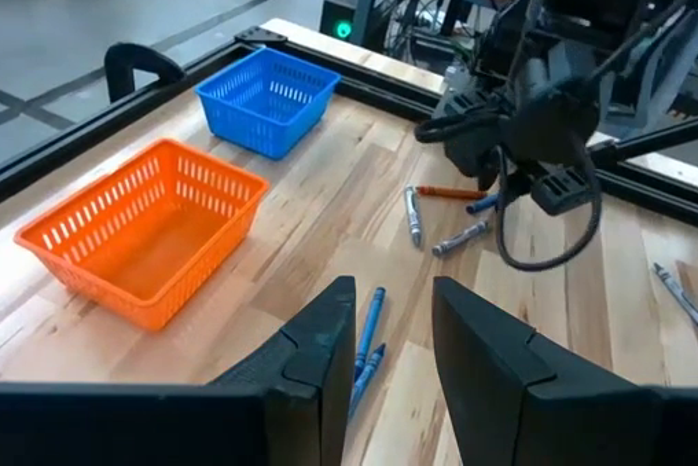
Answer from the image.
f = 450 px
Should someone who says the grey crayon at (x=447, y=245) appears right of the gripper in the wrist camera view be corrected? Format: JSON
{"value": "no"}
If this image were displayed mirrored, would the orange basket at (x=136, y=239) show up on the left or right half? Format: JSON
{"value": "right"}
